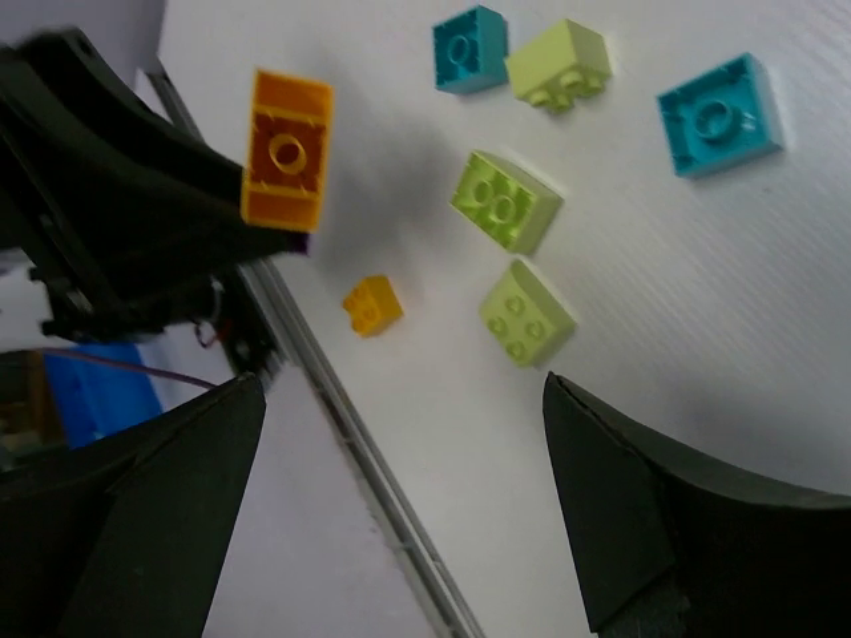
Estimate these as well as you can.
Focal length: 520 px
Horizontal move in the image needed to bring the yellow lego located at (370, 305) to the small lime brick located at (529, 324): right.
The vertical direction in the picture that takes the yellow lego located at (370, 305) to the longer lime brick located at (497, 196) is up.
The longer lime brick located at (497, 196) reaches the small lime brick located at (529, 324) after moving, by the camera's directions, 1 cm right, 6 cm down and 0 cm back.
